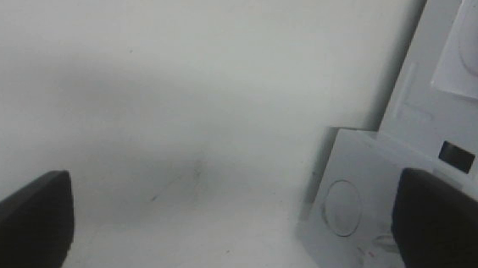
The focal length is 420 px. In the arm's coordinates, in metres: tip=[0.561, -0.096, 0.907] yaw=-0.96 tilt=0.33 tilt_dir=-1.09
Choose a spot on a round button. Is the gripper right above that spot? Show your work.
Round button: at (341, 209)
Going straight down, the gripper lands at: (146, 45)
Error right in the image ~ 0.112 m
Error up in the image ~ -0.107 m
Image right, in the arm's axes = (cos(yaw), sin(yaw)) = (cos(-0.96), sin(-0.96)) = (0.574, -0.819)
Image up, in the arm's axes = (-sin(yaw), cos(yaw)) = (0.819, 0.574)
Move = error right * image right + error up * image up = 0.112 * (0.574, -0.819) + (-0.107) * (0.819, 0.574) = (-0.023, -0.153) m
Target = tip + move = (0.561, -0.096) + (-0.023, -0.153) = (0.538, -0.249) m
Distance to move = sqrt((-0.023)**2 + (-0.153)**2) = 0.155 m
Lined up (within 0.02 m)? 0.155 >= 0.02, so no
